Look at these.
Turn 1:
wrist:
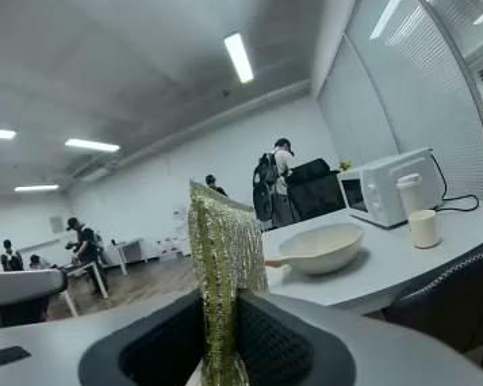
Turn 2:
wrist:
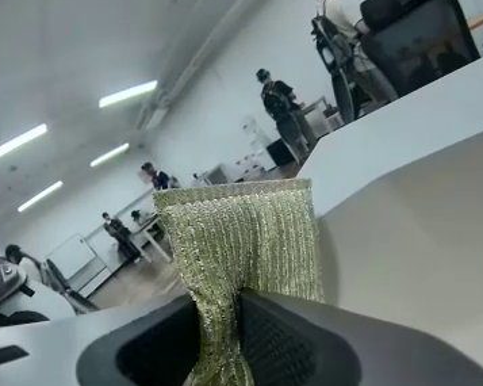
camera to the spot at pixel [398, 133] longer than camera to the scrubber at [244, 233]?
Yes.
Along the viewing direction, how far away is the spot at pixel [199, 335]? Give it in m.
0.09 m.
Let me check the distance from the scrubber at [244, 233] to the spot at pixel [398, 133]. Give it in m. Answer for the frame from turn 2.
0.43 m.
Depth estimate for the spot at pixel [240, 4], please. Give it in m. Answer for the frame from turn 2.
2.74 m.
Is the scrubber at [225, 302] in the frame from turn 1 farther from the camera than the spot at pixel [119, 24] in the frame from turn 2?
No.
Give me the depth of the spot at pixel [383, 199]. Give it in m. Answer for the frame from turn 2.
0.12 m.
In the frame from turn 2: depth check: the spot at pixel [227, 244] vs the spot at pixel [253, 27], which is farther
The spot at pixel [253, 27].
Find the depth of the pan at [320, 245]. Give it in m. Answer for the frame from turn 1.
0.81 m.
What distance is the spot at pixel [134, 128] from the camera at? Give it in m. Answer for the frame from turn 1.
4.45 m.
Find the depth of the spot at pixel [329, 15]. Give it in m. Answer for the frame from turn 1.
1.97 m.
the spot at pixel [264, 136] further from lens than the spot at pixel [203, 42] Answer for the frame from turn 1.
Yes.
